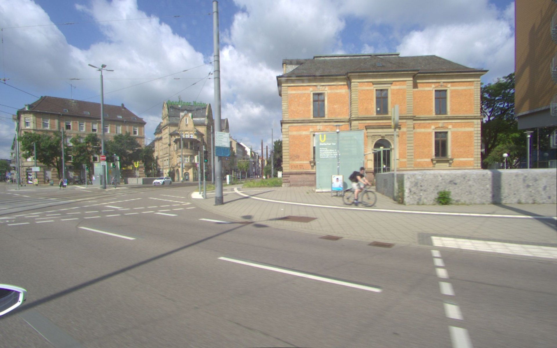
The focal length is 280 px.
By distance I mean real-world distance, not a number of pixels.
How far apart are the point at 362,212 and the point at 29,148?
219 ft

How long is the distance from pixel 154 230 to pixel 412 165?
85.7 ft

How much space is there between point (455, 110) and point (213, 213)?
27.6m

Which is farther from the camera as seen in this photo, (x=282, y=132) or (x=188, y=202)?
(x=282, y=132)

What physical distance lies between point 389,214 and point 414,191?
2.80 meters

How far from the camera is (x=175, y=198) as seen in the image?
19.9 meters

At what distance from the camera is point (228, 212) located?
12376mm

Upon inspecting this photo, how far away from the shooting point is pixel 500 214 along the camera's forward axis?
9.53 m

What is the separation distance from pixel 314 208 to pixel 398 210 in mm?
3347

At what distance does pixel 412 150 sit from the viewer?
28098 mm

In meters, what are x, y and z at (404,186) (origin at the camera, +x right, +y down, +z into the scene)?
(5.49, 0.30, 12.43)

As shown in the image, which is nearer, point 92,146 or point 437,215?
point 437,215

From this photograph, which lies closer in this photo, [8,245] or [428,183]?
[8,245]

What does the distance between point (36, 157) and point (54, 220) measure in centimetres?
6316

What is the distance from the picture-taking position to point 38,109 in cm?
6213

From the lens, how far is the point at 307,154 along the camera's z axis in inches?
1155

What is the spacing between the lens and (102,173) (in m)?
54.5

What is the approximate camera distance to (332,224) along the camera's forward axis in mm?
9117

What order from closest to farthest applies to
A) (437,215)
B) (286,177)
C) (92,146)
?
(437,215), (286,177), (92,146)

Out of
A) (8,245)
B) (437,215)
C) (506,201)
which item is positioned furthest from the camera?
(506,201)

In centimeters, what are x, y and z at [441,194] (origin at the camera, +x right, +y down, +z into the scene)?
(694, 62, 1211)

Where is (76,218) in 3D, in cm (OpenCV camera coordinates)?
(-730, 137, 1027)

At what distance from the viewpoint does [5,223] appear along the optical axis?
29.7 feet
